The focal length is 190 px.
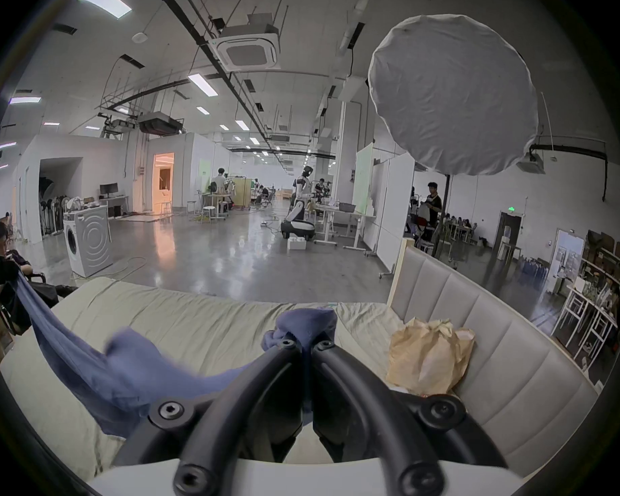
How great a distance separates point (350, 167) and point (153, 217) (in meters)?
6.324

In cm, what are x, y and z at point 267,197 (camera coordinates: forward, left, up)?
(657.1, 151.6, 179.9)

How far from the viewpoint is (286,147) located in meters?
6.745

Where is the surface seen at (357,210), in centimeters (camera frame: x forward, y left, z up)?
(390.1, -99.6, 79.1)

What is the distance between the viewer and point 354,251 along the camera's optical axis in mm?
3602

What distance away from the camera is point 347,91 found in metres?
3.396

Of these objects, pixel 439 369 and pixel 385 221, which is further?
pixel 385 221

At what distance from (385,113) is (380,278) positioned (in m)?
2.174

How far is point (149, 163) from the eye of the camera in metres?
4.920

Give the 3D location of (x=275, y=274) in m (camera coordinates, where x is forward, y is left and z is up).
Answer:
(2.370, 0.431, -0.337)

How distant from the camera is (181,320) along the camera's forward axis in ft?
2.243

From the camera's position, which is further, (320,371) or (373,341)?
(373,341)

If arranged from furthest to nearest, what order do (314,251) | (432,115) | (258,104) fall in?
(258,104) → (314,251) → (432,115)

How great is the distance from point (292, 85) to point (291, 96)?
1.695 feet

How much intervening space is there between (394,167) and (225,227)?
3.925 meters

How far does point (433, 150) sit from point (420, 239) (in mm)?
2820

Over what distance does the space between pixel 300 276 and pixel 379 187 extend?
7.643ft

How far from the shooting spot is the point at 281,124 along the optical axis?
657.6 centimetres

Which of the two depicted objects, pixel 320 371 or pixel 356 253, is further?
pixel 356 253

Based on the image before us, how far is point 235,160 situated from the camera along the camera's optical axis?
655.4 centimetres

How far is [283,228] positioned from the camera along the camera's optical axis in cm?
391.3

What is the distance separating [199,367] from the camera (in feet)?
1.609

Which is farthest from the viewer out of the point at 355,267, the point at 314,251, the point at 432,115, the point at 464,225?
the point at 464,225
